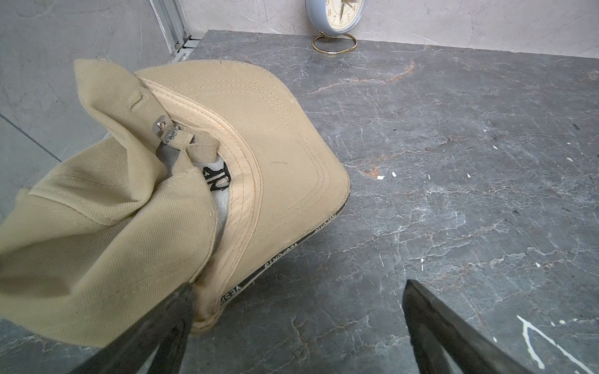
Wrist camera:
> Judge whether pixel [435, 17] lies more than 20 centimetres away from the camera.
yes
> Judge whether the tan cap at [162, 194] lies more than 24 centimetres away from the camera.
no
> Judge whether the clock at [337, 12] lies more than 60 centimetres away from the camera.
no
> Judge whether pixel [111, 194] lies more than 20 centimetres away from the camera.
no
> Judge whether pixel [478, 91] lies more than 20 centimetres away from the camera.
yes
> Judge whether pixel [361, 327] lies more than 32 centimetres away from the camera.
no
